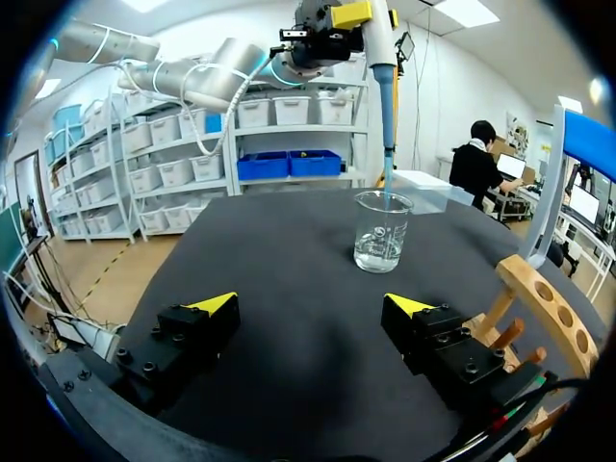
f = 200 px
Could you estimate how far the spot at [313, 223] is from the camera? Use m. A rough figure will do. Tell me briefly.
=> Close to 0.35 m.
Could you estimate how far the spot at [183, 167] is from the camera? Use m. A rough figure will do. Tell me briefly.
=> Close to 1.48 m.
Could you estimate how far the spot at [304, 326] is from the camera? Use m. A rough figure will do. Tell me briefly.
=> Close to 0.16 m.
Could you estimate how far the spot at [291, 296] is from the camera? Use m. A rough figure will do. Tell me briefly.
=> Close to 0.20 m.
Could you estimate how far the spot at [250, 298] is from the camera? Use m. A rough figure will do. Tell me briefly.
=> Close to 0.19 m.
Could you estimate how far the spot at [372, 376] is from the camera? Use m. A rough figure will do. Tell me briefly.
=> Close to 0.11 m.
